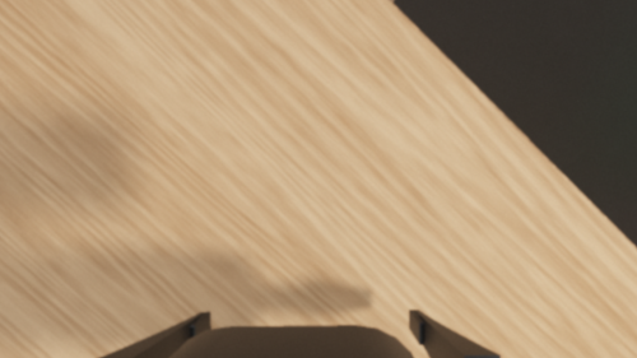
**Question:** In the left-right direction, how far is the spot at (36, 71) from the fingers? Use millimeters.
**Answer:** Left by 143 mm.

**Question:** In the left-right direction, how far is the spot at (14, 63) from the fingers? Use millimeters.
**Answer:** Left by 154 mm.

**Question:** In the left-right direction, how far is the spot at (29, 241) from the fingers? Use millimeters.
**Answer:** Left by 152 mm.

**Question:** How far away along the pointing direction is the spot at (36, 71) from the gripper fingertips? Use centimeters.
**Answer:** 2.5 cm.

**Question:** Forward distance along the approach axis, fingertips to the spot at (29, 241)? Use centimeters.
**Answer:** 2.5 cm.

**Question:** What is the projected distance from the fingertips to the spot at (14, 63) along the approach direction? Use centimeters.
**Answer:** 2.5 cm.

